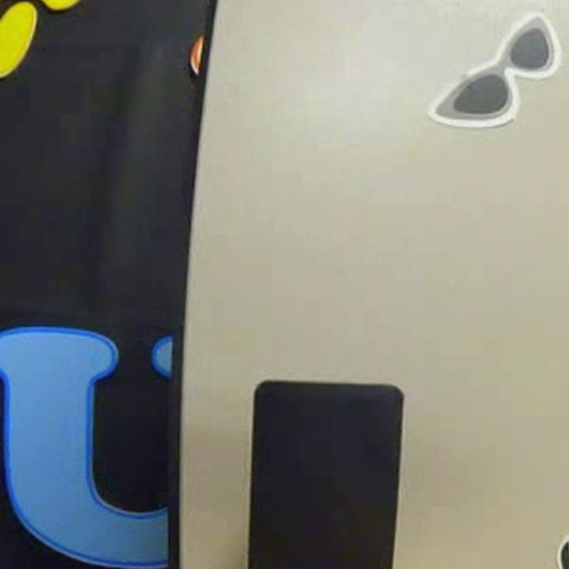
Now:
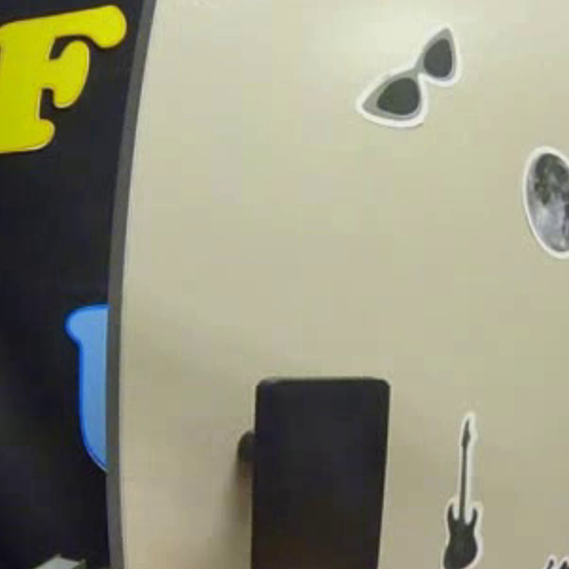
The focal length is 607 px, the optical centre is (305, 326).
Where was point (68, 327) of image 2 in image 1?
out of view
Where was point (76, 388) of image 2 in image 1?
[1, 431]
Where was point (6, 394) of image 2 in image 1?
out of view
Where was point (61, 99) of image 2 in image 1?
out of view
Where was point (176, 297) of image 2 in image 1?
moved
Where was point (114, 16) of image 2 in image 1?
out of view
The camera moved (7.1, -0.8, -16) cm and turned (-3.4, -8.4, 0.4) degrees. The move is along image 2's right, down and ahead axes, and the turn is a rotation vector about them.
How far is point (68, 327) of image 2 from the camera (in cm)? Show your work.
Same point in image 1: out of view, so can't triangulate
Estimated depth ≈ 89.5 cm
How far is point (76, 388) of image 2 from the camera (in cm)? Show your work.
Same point in image 1: (1, 431)
Lens distortion: too large to triangulate
Estimated depth ≈ 89.1 cm
